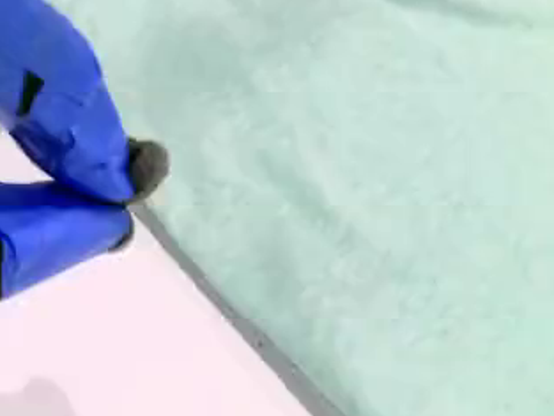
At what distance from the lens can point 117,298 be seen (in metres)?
0.15

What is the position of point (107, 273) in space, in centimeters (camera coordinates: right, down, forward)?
(-3.8, 1.5, 15.4)

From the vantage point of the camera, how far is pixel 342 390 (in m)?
0.14

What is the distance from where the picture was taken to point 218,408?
13.6 cm

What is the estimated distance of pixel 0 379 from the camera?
0.14 metres

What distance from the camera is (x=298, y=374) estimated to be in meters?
0.14

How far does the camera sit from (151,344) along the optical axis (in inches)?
5.66

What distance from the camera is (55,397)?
0.14 m

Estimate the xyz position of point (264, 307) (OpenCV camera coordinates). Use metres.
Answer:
(-0.003, 0.021, 0.147)

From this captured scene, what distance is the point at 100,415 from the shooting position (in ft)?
0.44

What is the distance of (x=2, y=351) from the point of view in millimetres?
143

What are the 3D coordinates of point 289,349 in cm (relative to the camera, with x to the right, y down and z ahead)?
(0.2, 2.9, 14.2)
